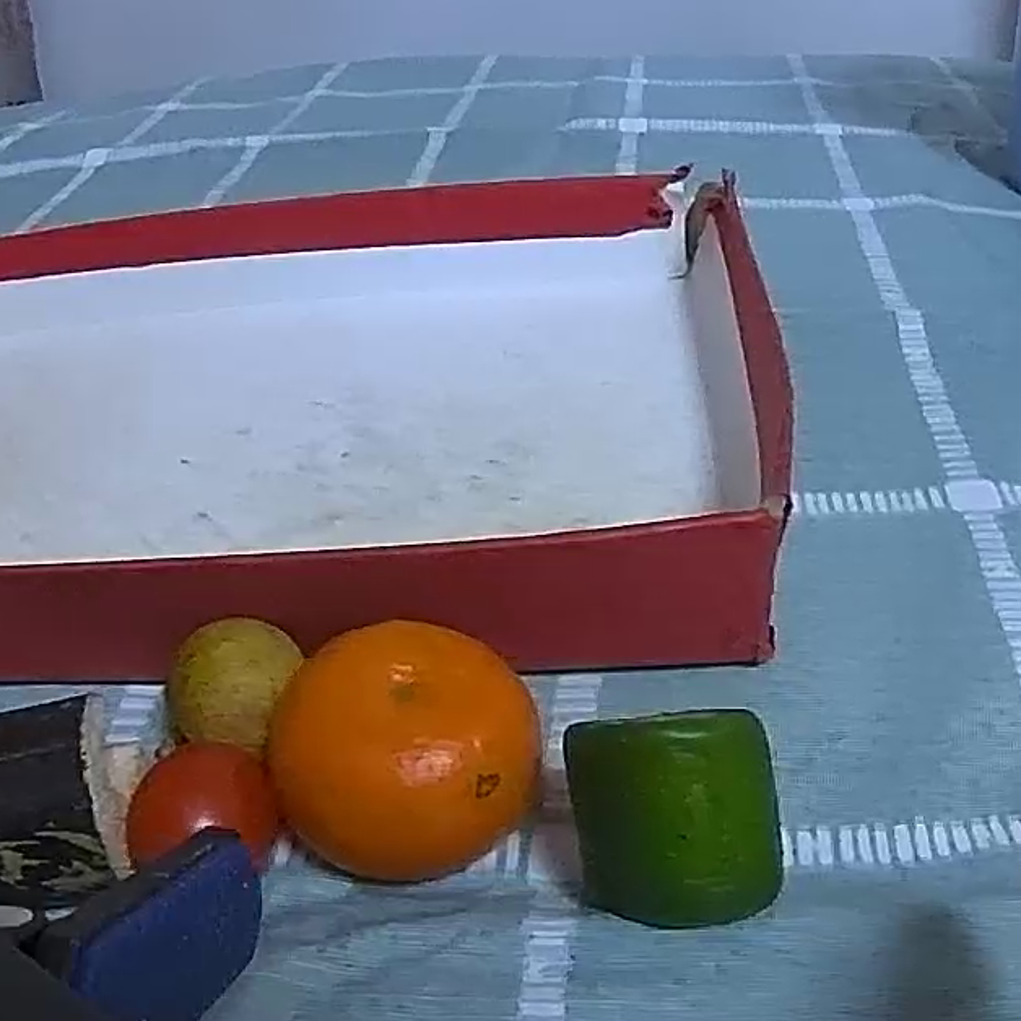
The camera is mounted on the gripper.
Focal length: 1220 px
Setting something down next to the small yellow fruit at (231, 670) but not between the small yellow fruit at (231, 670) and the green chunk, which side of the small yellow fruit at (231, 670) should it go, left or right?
left
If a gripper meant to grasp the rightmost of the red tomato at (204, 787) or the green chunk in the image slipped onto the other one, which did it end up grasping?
the red tomato
